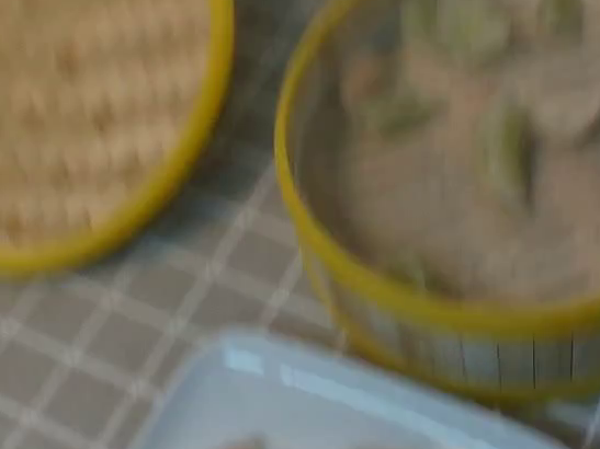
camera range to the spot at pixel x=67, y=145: 27.0 inches
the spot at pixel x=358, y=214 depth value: 22.4 inches
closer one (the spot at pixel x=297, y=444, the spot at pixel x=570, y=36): the spot at pixel x=297, y=444
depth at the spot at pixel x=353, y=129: 23.7 inches
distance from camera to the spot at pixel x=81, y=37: 28.0 inches
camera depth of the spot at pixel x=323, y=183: 22.9 inches
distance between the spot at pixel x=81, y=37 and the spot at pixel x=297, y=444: 13.6 inches
